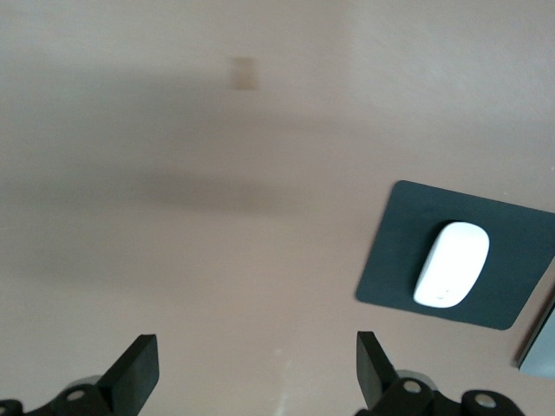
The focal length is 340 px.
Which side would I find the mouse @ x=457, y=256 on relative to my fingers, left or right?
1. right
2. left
1
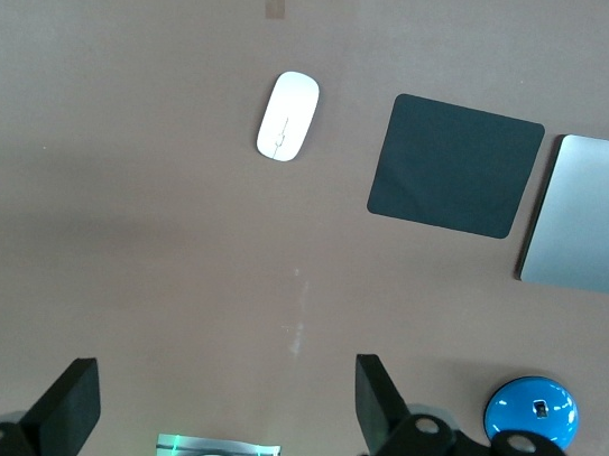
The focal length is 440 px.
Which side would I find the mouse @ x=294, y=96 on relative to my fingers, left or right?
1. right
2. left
1
